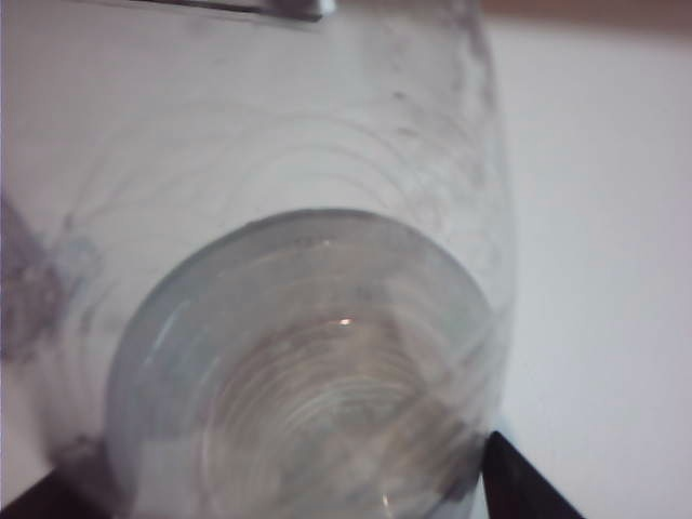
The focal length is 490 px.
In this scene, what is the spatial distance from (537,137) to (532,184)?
0.042 m

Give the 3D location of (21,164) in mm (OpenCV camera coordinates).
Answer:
(-241, -68, 359)

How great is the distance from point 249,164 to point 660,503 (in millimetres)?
279

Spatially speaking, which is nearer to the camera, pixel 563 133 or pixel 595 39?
pixel 563 133

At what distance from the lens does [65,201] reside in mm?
332

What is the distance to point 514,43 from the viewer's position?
37.1 centimetres

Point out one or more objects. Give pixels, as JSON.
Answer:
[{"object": "bottle", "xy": [315, 358]}]

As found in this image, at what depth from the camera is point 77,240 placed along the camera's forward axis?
0.313 metres

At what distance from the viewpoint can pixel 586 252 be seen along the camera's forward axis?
24.1 cm

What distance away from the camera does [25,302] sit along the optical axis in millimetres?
290

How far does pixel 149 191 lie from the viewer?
1.068 feet

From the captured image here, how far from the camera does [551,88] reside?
329mm

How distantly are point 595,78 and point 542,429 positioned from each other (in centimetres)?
24.9

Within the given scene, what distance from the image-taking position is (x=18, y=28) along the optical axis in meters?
0.530

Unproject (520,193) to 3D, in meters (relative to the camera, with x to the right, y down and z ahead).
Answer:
(0.093, -0.036, 0.272)

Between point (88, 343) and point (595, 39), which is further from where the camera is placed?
point (595, 39)

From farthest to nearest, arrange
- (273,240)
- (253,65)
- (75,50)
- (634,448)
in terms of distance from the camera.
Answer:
(75,50) → (253,65) → (273,240) → (634,448)

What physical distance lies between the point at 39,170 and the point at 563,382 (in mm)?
361
